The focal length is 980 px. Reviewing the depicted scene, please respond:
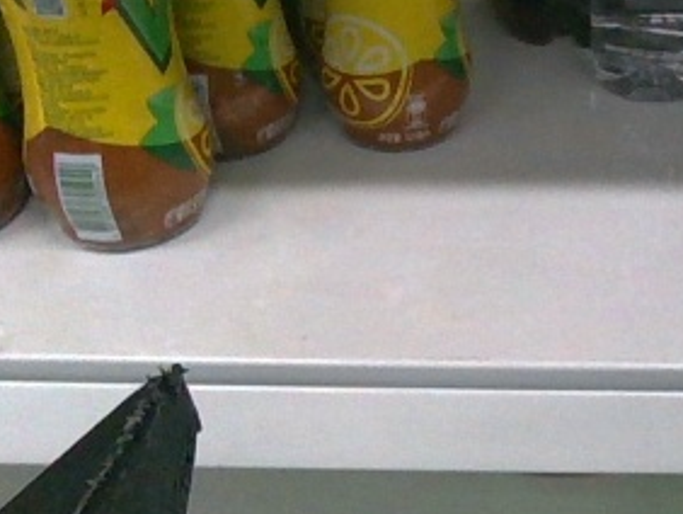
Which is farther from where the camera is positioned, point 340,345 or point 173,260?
point 173,260

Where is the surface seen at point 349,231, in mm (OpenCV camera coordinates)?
(4, -10, 388)

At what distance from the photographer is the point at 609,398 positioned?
307mm

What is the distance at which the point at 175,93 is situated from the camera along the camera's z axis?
0.365 meters

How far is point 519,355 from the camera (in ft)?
1.050

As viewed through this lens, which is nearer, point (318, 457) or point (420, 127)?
point (318, 457)

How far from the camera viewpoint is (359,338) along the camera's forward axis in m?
0.335

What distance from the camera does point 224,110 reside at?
422 millimetres

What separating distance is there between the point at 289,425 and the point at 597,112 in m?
0.226

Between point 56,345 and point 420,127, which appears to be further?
point 420,127

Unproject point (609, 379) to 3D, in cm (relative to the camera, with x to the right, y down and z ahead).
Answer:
(8.7, 4.0, 31.3)

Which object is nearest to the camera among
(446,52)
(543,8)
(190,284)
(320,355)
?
(320,355)

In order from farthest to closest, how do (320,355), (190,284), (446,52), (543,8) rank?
(543,8), (446,52), (190,284), (320,355)

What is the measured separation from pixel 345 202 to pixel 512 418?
130 millimetres

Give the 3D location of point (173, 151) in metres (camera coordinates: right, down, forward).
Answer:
(-0.060, -0.039, 0.370)

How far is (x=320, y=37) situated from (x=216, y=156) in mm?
70

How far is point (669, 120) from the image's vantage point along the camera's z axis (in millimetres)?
444

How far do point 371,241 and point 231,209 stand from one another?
0.205 feet

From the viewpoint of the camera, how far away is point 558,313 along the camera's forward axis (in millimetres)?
337

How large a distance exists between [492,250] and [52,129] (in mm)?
163

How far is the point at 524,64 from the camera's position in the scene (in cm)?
50.8

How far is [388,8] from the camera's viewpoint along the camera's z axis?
397mm

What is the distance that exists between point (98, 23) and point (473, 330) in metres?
0.161
